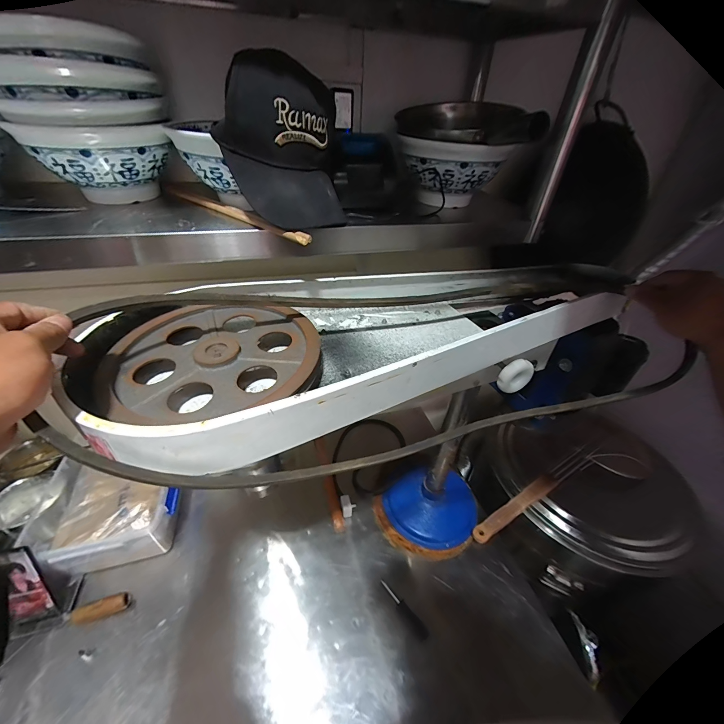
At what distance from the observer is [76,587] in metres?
0.645

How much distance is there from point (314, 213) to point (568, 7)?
1.620ft

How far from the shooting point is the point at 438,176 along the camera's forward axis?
51.4 centimetres

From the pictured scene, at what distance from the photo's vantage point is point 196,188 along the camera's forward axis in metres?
0.537

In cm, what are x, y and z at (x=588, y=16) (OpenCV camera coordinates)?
(30.8, -47.0, 42.6)

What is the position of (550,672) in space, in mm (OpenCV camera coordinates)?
(343, 564, 569)

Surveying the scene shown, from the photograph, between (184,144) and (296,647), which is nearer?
(184,144)

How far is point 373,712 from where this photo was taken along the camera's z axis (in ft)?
1.747

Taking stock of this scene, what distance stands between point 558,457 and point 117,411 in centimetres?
94.8

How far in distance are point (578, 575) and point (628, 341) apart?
58.5 cm

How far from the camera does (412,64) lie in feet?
2.341

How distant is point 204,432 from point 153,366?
18.1 cm

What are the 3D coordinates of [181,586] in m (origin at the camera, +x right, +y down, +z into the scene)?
(-0.398, 0.496, 0.690)

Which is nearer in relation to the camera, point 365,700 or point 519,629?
point 365,700

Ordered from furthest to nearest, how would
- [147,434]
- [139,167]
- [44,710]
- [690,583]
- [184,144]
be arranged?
[690,583] → [44,710] → [139,167] → [184,144] → [147,434]

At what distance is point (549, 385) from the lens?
596 mm

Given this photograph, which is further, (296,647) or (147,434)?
(296,647)

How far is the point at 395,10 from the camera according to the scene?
560 millimetres

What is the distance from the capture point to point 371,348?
43.7 cm

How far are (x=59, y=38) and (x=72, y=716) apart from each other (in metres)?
0.991

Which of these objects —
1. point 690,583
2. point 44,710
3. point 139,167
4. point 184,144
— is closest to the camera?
point 184,144

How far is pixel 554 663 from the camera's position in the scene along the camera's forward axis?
0.580 meters

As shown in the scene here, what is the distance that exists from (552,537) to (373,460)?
70.5 centimetres
